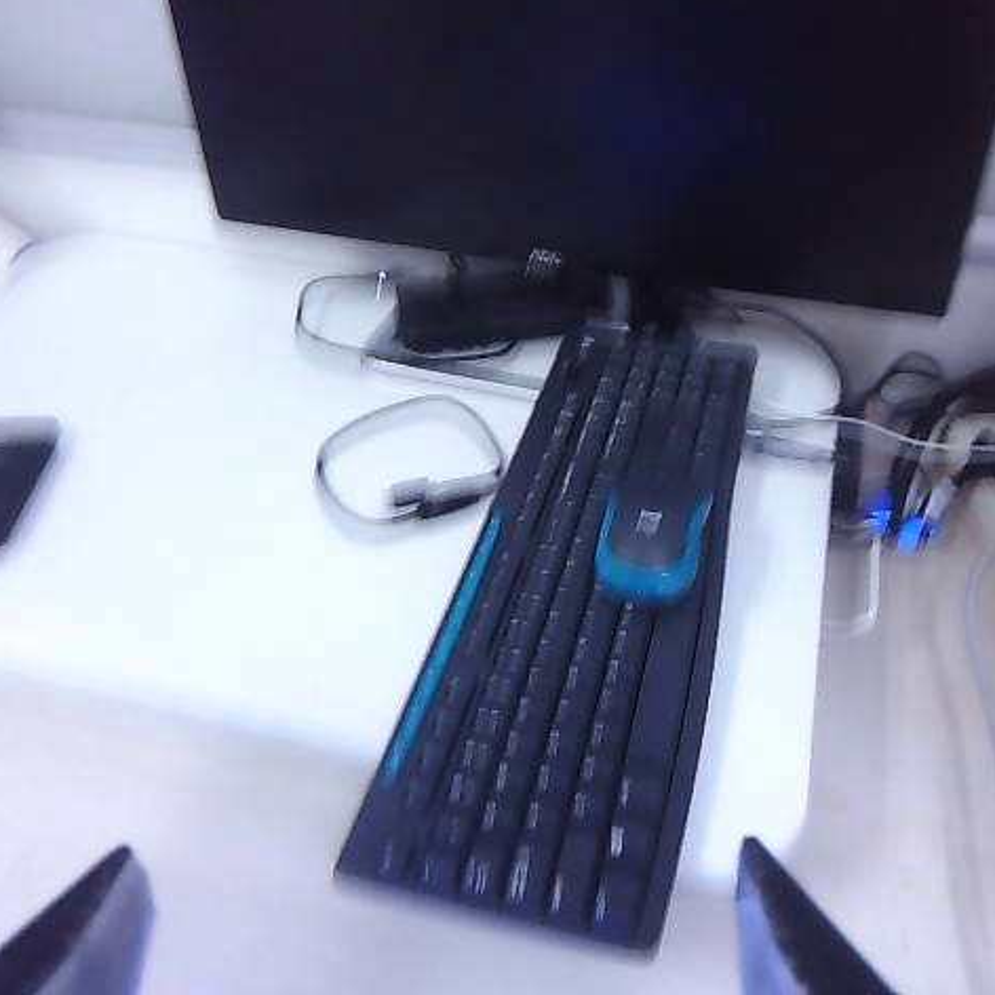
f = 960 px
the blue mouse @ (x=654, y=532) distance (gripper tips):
42 centimeters.
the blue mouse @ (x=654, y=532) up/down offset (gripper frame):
21 centimeters down.
